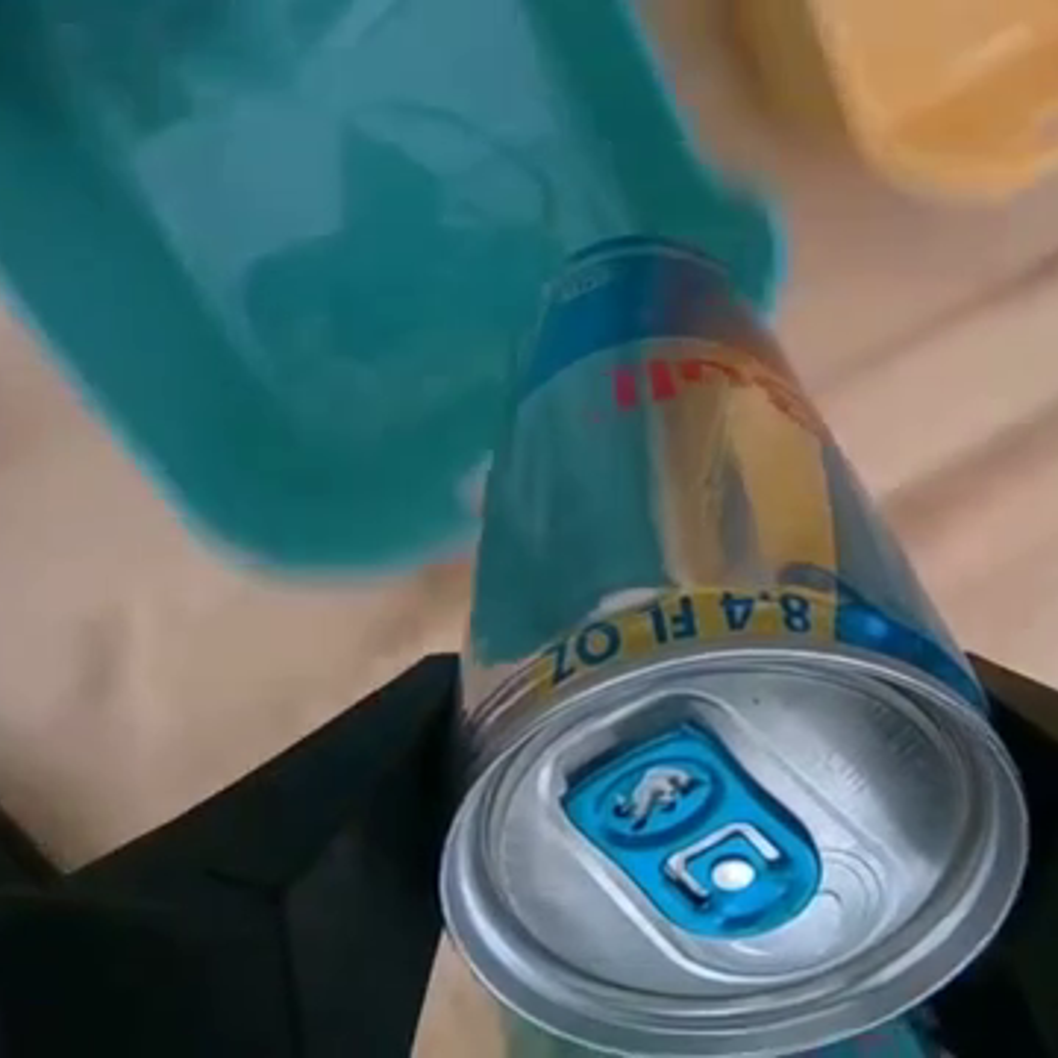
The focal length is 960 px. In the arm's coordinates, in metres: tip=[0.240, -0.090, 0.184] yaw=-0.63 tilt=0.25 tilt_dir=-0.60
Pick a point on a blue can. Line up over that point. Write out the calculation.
Blue can: at (697, 636)
Where the gripper would land: (707, 703)
Gap right in the picture ≈ -0.011 m
Gap up in the picture ≈ 0.022 m
Picture right, in the arm's axes = (cos(yaw), sin(yaw)) = (cos(-0.63), sin(-0.63)) = (0.808, -0.589)
Picture up, in the arm's axes = (-sin(yaw), cos(yaw)) = (0.589, 0.808)
Move = gap right * picture right + gap up * picture up = -0.011 * (0.808, -0.589) + 0.022 * (0.589, 0.808) = (0.004, 0.024) m
New position = tip + move = (0.240, -0.090) + (0.004, 0.024) = (0.244, -0.066) m
Distance to move = sqrt(0.004^2 + 0.024^2) = 0.024 m
Lined up to begin with (within 0.02 m)? 0.024 >= 0.02, so no
